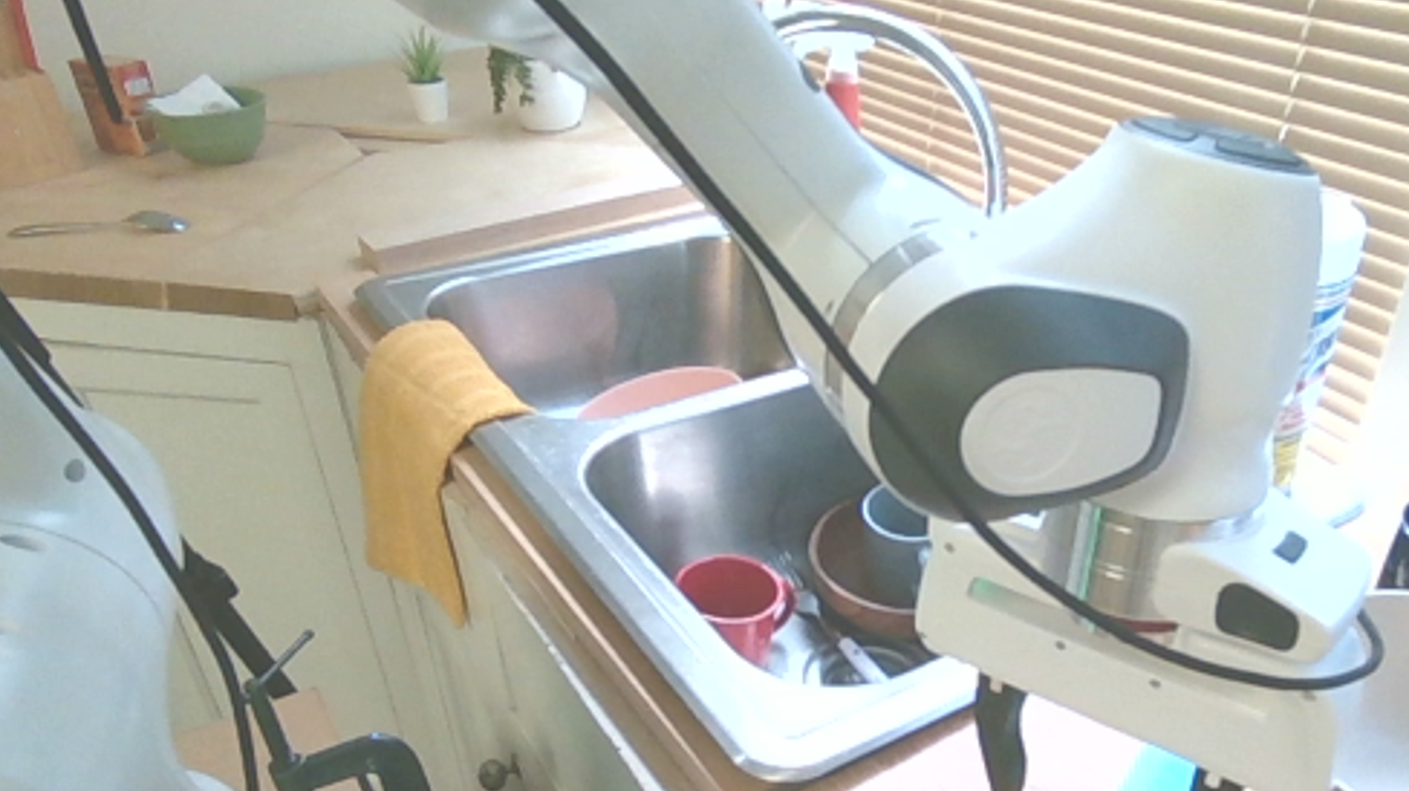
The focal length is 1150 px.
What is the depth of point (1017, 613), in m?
0.517
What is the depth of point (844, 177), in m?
0.441
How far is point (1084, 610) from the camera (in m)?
0.478
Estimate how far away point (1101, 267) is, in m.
0.368
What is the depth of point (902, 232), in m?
0.404
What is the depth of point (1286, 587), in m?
0.423
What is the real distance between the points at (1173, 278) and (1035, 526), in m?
0.156
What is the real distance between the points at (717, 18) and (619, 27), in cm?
4.7
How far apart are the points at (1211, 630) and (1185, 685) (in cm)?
4.5
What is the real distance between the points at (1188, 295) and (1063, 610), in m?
0.167
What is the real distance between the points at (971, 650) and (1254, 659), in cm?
14.0
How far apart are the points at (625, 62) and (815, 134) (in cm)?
8.1
